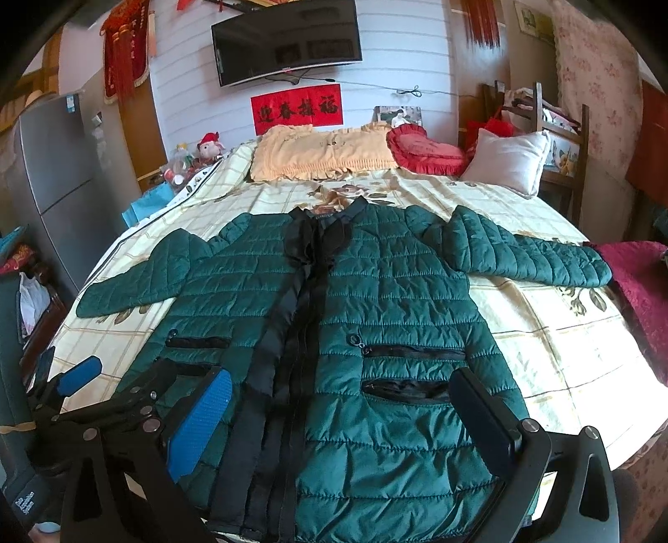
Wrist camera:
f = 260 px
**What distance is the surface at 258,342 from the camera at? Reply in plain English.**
Its depth is about 27 cm.

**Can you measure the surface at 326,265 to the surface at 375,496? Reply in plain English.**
I'd say 30 cm.

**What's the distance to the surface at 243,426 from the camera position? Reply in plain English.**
Estimated at 19 cm.

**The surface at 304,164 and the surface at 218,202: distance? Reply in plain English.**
Close to 43 cm.

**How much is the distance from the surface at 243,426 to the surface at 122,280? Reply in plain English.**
~51 cm

